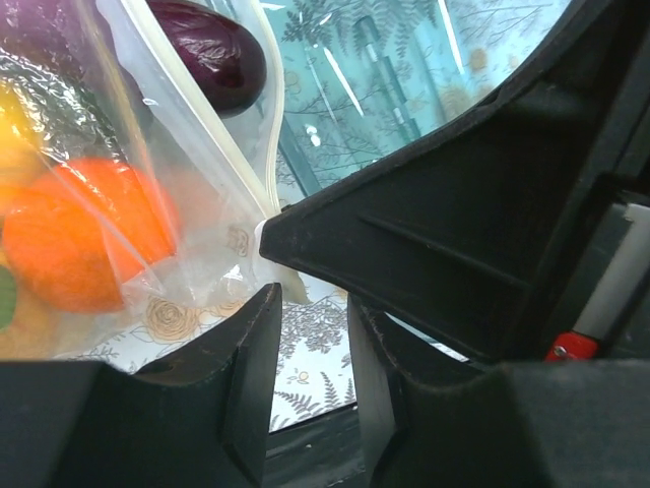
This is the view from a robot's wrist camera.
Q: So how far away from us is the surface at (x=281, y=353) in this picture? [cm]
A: 31.6 centimetres
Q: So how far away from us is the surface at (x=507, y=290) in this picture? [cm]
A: 9.9 centimetres
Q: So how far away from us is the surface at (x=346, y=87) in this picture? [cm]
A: 31.3 centimetres
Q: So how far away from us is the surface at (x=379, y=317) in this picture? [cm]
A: 10.8 centimetres
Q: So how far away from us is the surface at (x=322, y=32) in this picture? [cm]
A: 30.1 centimetres
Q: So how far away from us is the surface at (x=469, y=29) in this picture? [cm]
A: 35.2 centimetres
